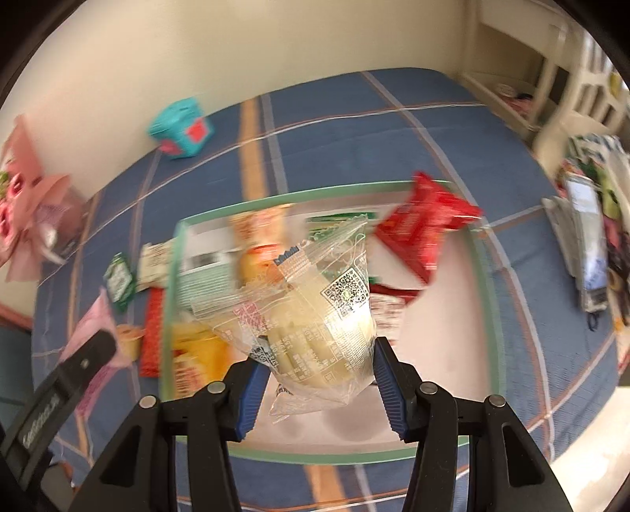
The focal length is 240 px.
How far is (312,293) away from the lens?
0.096 meters

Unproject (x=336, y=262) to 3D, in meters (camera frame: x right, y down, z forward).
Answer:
(0.008, -0.006, 0.103)

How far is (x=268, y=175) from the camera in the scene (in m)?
0.269

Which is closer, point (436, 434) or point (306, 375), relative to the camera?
point (436, 434)

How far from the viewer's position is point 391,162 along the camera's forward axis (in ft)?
0.811

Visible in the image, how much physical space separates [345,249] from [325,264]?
0.039 ft

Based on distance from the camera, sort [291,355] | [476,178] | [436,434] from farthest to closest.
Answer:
1. [476,178]
2. [291,355]
3. [436,434]

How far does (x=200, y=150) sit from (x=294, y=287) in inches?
14.19

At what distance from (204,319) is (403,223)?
0.518ft

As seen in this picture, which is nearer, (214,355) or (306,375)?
(306,375)

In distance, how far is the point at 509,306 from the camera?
17.4 centimetres

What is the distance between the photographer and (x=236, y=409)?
68 millimetres

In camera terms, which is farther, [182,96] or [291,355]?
[182,96]

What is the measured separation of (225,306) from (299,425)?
139mm

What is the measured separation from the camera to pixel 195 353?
0.163 metres

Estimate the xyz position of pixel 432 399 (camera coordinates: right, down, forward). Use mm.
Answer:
(38, 41, 67)

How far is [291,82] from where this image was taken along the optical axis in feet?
1.141

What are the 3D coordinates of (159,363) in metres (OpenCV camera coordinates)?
(-0.166, 0.091, 0.201)

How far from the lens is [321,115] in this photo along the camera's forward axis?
0.975 feet

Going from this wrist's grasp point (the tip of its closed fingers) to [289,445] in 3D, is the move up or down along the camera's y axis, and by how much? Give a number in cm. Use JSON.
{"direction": "down", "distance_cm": 10.4}

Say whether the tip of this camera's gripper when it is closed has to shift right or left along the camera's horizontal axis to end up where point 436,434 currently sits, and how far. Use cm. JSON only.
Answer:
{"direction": "right", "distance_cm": 3.2}

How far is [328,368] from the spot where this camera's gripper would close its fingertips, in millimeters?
33

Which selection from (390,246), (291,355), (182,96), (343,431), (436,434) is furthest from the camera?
(182,96)

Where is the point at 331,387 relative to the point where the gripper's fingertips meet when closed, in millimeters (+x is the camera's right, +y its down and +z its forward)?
(5, 13, -30)

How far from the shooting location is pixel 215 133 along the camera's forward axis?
334mm

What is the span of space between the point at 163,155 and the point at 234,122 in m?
0.157

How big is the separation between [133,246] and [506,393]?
1.581ft
